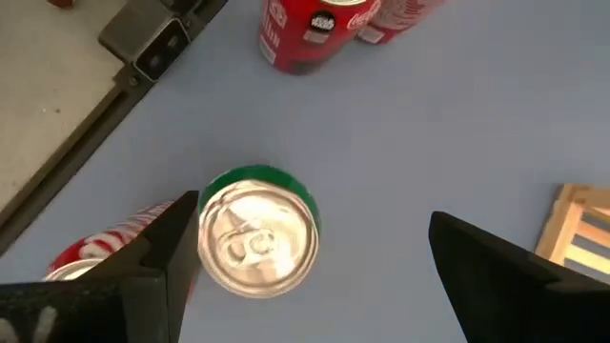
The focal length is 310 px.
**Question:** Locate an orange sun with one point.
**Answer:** not found

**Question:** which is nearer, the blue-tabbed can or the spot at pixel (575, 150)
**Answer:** not found

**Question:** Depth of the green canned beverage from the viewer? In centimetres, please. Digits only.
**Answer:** 13.1

